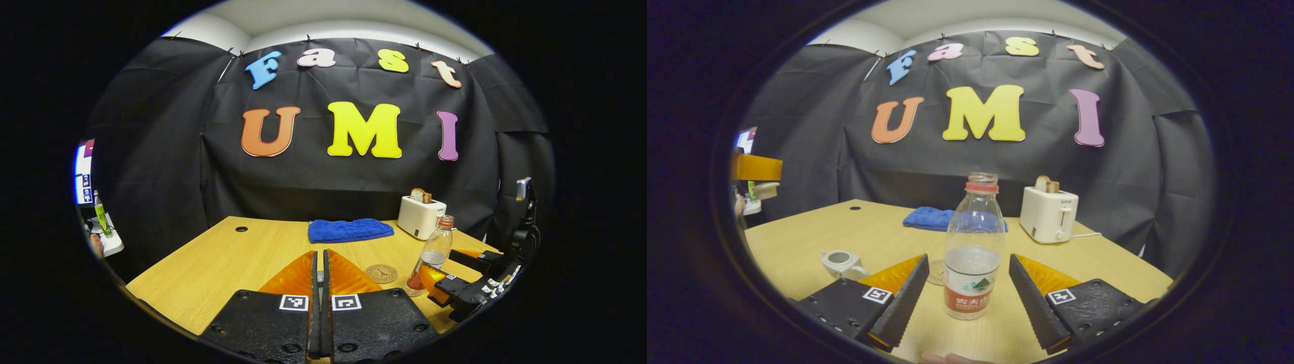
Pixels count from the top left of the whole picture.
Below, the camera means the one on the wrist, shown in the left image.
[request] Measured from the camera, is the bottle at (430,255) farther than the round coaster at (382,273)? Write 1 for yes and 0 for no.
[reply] 0
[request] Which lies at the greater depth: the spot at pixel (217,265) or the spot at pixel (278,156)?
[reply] The spot at pixel (278,156) is farther.
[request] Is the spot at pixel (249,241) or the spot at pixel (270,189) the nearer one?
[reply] Pretty sure it's the spot at pixel (249,241).
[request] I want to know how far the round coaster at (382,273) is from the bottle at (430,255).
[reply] About 177 mm apart.
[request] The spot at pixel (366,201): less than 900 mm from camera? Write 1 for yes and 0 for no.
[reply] 1
